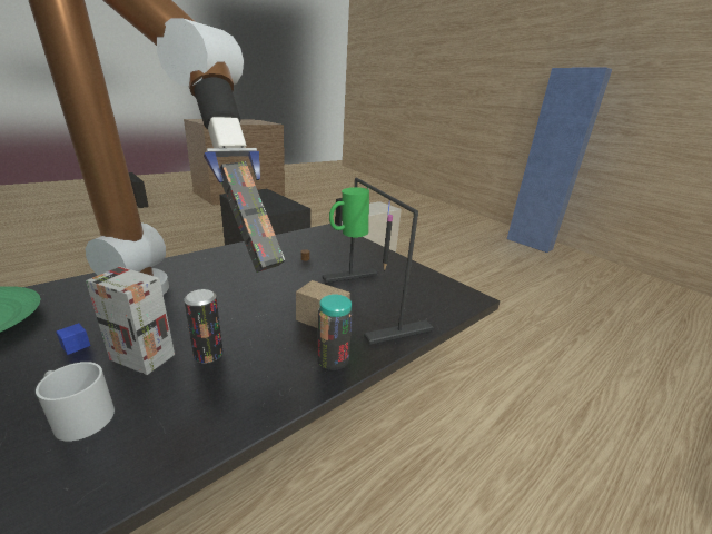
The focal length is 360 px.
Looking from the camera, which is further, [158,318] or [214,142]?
[214,142]

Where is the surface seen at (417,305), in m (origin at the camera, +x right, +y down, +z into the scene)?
(0.157, 0.098, 0.906)

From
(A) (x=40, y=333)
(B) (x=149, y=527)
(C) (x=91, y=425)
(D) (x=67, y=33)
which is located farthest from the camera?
(B) (x=149, y=527)

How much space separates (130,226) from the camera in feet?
2.57

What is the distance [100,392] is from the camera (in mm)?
519

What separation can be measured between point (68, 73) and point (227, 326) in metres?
0.55

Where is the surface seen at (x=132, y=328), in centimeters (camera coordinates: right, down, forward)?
(-37.1, 10.3, 59.1)

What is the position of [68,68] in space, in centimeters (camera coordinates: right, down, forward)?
(-51.7, -35.7, 63.9)

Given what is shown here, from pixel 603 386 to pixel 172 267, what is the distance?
180.9cm

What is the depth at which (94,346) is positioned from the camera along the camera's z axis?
69.1 centimetres

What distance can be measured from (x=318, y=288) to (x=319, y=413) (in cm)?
27.9

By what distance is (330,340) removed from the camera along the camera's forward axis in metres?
0.64

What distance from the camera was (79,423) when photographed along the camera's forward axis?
50.3cm

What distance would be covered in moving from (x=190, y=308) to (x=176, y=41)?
1.582 ft

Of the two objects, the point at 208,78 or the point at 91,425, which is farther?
the point at 208,78

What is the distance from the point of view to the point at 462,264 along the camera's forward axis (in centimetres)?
270.1

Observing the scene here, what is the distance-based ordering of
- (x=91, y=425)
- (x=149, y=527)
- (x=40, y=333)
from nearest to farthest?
1. (x=91, y=425)
2. (x=40, y=333)
3. (x=149, y=527)

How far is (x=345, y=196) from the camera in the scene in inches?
32.21

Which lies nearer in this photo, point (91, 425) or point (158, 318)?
point (91, 425)

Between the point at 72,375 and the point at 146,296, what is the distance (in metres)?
0.15

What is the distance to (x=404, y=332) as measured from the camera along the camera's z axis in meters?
0.78

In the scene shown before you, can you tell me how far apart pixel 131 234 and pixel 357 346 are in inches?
21.95

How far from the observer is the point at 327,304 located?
0.63 m
